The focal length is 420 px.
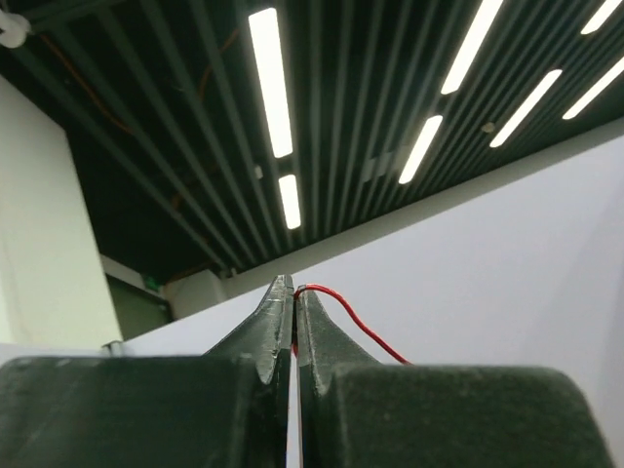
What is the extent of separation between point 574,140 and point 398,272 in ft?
14.442

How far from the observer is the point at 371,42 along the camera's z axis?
81.02 inches

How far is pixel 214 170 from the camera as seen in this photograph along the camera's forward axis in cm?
254.6

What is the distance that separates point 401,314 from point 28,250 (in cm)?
98.4

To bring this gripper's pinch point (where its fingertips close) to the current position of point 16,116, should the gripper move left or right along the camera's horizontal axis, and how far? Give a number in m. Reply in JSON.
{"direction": "left", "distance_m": 0.976}

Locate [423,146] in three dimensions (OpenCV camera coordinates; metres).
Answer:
(0.870, -0.680, 3.323)

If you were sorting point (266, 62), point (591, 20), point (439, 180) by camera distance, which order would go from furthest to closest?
1. point (439, 180)
2. point (591, 20)
3. point (266, 62)

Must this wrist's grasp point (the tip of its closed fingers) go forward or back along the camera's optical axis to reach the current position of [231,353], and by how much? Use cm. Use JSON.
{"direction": "back", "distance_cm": 7.0}

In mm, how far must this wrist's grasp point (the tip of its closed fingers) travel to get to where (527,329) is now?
797

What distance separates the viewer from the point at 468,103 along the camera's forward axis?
9.875 ft

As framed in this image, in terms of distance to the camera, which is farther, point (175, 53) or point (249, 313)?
point (175, 53)

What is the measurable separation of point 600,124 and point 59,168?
4.713 m

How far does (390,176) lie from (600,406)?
2991 mm

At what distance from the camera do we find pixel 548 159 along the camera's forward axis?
431.8 cm

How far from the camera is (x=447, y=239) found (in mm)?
865

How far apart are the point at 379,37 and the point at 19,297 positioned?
1.877 metres

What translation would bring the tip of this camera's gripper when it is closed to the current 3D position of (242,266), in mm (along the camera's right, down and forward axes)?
(-704, 312, 4113)

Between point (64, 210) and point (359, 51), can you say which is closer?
point (64, 210)

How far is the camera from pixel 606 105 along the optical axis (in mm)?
3861

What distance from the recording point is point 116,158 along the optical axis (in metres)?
2.020

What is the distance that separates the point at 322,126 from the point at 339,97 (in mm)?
252

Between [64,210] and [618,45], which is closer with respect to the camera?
[64,210]

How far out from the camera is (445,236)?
867 mm

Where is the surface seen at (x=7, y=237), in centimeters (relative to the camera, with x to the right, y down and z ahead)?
(-77.2, 0.9, 103.0)

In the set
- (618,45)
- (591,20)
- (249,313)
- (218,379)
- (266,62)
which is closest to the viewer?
(218,379)

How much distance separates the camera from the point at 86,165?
83.06 inches

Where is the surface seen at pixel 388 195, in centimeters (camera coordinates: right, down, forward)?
(71.8, -36.1, 400.1)
